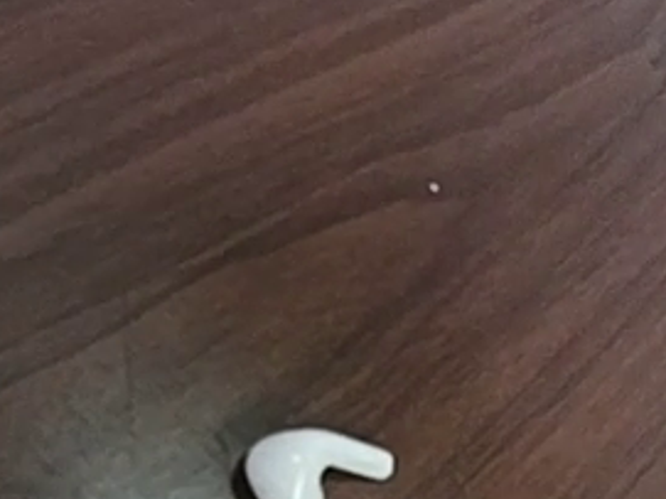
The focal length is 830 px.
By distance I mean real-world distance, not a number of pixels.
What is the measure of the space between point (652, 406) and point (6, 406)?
15.7cm

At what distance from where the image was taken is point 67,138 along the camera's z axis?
18.1 cm

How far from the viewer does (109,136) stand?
185mm

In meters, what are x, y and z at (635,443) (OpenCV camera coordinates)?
(0.077, 0.047, 0.195)

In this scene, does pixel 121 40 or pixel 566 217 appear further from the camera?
pixel 566 217

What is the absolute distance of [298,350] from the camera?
0.576 feet

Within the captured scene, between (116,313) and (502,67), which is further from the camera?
(502,67)

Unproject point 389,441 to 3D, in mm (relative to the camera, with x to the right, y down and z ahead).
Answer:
(12, 41, 173)

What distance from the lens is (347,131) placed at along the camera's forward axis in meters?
0.207

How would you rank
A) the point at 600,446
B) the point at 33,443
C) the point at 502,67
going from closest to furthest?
the point at 33,443 → the point at 600,446 → the point at 502,67

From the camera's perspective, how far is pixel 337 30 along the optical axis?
0.223 metres

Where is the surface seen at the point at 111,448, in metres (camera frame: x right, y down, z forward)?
(-0.043, 0.038, 0.153)

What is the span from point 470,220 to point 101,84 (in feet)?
0.315

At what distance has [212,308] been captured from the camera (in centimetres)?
17.3

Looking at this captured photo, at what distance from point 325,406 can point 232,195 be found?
2.08 inches

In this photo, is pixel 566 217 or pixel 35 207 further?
pixel 566 217

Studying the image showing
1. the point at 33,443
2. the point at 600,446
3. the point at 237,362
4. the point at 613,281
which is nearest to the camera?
the point at 33,443

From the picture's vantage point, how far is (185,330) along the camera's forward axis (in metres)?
0.169

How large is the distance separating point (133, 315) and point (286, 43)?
0.288 feet

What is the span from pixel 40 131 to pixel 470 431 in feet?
0.388

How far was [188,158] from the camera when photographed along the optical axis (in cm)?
18.8

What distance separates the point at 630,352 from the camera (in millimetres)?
208

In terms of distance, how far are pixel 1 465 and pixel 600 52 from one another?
0.715 feet
